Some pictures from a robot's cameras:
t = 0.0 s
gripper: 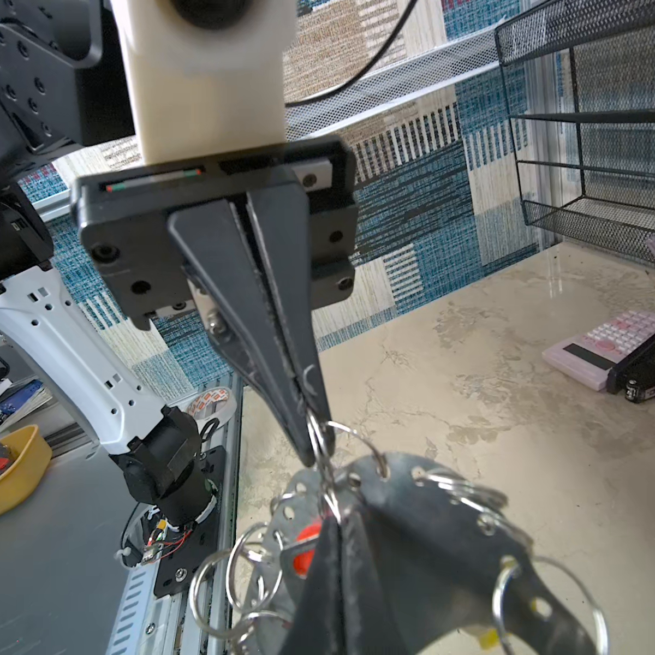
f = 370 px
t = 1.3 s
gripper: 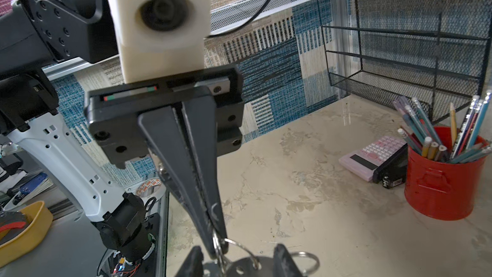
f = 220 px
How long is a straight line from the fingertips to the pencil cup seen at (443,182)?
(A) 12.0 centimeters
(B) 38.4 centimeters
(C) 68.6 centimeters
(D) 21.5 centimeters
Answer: B
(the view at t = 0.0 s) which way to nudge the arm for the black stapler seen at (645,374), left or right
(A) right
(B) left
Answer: A
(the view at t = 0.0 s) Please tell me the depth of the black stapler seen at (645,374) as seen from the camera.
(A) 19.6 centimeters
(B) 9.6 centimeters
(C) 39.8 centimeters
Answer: C
